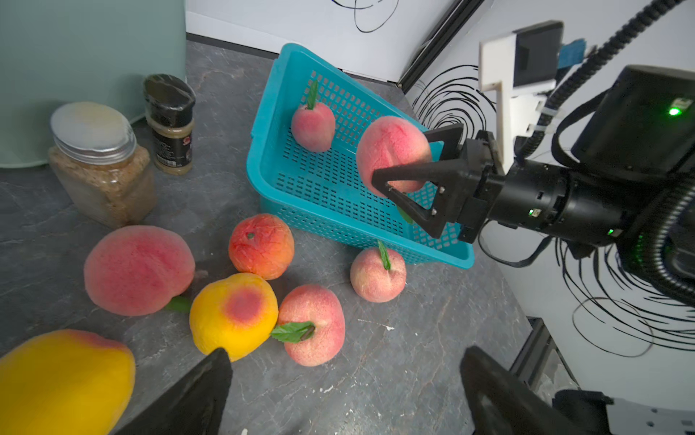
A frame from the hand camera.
If the image is turned a quarter turn clockwise, does the brown-filled jar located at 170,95 end up higher or lower than the pink peach located at 392,144?
higher

Sweeping left in the camera image, does the gripper travel away from or toward the pink-red peach located at 377,284?
away from

To approach the brown-filled jar from its side facing away from the gripper, should you come in from the right or left, in the camera's view?
left

In the camera image, with column numbers increasing leftward, does the pink-red peach located at 377,284 have a smaller or larger column number than the gripper?
smaller

